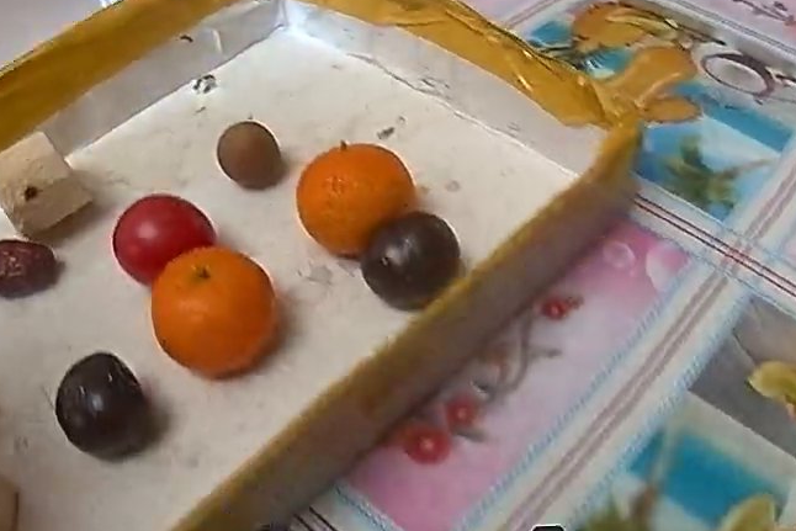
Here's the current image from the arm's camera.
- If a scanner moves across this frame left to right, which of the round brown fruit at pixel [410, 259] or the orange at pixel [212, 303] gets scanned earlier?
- The orange.
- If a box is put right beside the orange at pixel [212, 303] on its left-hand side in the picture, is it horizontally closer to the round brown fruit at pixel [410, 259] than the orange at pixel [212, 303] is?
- No.
